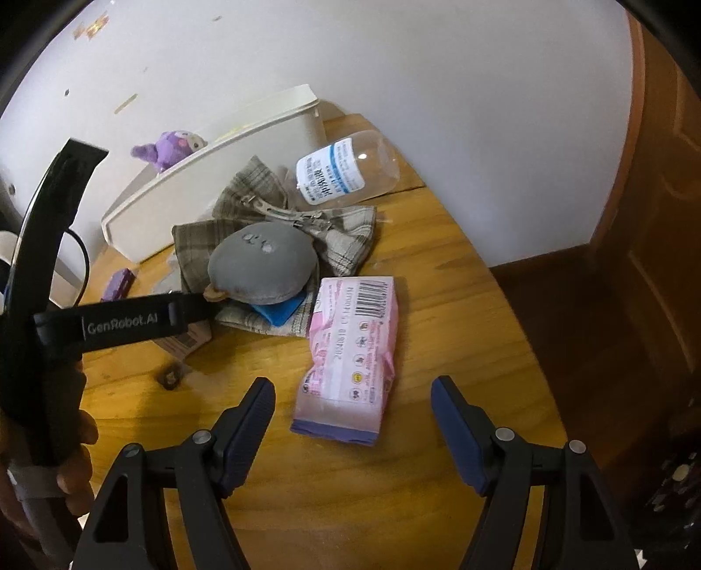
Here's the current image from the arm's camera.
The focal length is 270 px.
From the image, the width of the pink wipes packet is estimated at 4.3 cm.
